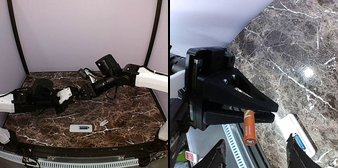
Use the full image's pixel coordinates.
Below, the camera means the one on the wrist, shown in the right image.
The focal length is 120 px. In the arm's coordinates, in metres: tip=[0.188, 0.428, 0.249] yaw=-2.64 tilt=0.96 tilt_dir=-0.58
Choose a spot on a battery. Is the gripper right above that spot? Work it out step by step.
Battery: at (249, 132)
Where the gripper would land: (256, 145)
Gap right in the image ~ -0.003 m
Gap up in the image ~ 0.011 m
Image right, in the arm's axes = (cos(yaw), sin(yaw)) = (cos(-2.64), sin(-2.64)) = (-0.877, -0.481)
Image up, in the arm's axes = (-sin(yaw), cos(yaw)) = (0.481, -0.877)
Move = gap right * image right + gap up * image up = -0.003 * (-0.877, -0.481) + 0.011 * (0.481, -0.877) = (0.008, -0.008) m
New position = tip + move = (0.188, 0.428) + (0.008, -0.008) = (0.196, 0.420) m
Length of the move = sqrt(0.008**2 + (-0.008)**2) = 0.011 m
Lined up (within 0.02 m)? 0.011 < 0.02, so yes
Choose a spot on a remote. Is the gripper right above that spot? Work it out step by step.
Remote: at (287, 126)
Where the gripper would land: (256, 145)
Gap right in the image ~ -0.049 m, after correcting for the viewing angle (in raw pixels, the point is right of the landing spot)
Gap up in the image ~ 0.014 m
Image right, in the arm's axes = (cos(yaw), sin(yaw)) = (cos(-2.64), sin(-2.64)) = (-0.877, -0.481)
Image up, in the arm's axes = (-sin(yaw), cos(yaw)) = (0.481, -0.877)
Move = gap right * image right + gap up * image up = -0.049 * (-0.877, -0.481) + 0.014 * (0.481, -0.877) = (0.050, 0.011) m
New position = tip + move = (0.188, 0.428) + (0.050, 0.011) = (0.238, 0.439) m
Length of the move = sqrt(0.050**2 + 0.011**2) = 0.051 m
Lined up (within 0.02 m)? 0.051 >= 0.02, so no
